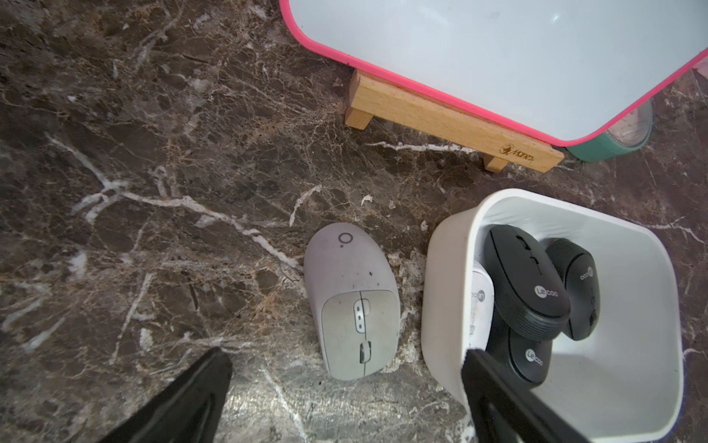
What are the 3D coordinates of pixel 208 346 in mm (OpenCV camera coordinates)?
(-94, 80, 170)

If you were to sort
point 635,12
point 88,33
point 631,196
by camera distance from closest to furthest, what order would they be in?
1. point 635,12
2. point 88,33
3. point 631,196

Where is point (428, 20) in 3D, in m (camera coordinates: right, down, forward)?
(0.050, -0.113, 0.149)

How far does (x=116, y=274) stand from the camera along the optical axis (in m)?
0.159

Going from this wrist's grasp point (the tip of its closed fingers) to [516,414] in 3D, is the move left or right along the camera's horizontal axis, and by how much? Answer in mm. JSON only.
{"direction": "right", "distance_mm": 49}

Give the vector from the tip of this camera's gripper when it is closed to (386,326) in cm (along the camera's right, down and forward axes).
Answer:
(2.8, 1.8, 7.8)

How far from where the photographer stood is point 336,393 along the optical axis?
0.627 ft

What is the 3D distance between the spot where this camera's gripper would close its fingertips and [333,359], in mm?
84

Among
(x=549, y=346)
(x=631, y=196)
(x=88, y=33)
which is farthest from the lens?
(x=631, y=196)

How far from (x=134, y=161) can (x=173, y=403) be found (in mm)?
166

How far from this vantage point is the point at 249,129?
19.4 cm

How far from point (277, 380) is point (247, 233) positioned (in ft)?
0.335

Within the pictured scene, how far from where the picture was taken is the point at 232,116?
7.54 inches

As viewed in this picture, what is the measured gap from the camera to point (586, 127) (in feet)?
0.689

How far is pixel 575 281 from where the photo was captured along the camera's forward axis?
0.239 meters

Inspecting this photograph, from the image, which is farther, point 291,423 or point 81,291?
point 291,423

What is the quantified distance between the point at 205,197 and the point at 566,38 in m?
0.260

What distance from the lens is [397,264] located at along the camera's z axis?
0.219 m

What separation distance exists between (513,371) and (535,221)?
124mm

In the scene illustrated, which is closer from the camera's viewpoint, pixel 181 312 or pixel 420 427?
pixel 181 312

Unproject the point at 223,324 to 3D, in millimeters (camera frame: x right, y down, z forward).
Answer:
(-86, 68, 174)

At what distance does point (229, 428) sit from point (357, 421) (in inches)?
3.65

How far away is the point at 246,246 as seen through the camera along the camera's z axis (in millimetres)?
184

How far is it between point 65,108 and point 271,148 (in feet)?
0.422

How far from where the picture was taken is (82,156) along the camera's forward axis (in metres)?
0.160

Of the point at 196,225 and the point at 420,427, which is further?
the point at 420,427

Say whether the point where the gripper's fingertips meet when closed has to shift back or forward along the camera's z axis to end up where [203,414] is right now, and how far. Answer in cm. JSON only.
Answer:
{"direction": "back", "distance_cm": 1.7}
